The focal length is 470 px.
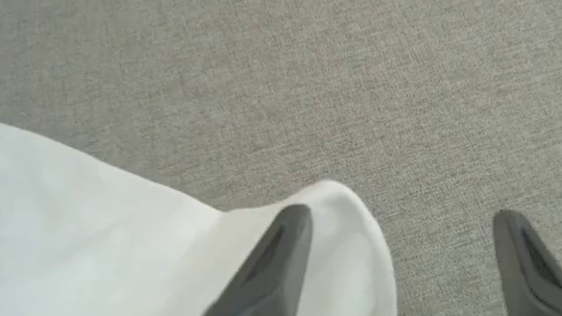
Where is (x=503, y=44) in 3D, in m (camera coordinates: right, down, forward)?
(0.087, -0.045, 0.174)

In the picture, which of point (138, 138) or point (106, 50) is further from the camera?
point (106, 50)

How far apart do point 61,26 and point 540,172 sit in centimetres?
19.8

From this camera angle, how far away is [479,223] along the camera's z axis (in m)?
0.144

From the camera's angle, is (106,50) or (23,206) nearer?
(23,206)

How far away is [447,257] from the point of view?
0.464 feet

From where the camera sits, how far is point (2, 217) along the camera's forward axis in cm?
18.1

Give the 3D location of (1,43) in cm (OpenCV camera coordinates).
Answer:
(-11.2, -4.6, 22.1)

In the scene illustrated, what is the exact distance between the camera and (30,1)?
232 mm

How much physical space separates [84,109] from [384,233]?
0.120 meters

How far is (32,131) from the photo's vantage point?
19.4 cm

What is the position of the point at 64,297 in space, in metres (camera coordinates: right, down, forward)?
(-0.067, 0.044, 0.164)

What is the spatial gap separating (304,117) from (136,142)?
0.194ft

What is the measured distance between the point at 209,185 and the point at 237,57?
0.180 ft

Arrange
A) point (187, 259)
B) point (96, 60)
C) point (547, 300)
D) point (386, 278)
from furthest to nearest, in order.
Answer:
point (96, 60) → point (187, 259) → point (386, 278) → point (547, 300)

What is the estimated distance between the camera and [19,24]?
224mm

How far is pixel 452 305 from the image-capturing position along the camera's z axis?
135 millimetres

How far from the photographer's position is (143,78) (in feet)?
0.641

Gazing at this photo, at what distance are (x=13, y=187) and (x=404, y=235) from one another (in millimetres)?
137

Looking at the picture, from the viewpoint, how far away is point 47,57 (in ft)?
0.691

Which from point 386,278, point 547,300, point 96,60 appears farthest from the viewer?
point 96,60

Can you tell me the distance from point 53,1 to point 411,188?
0.576ft

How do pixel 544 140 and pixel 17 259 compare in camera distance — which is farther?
pixel 17 259
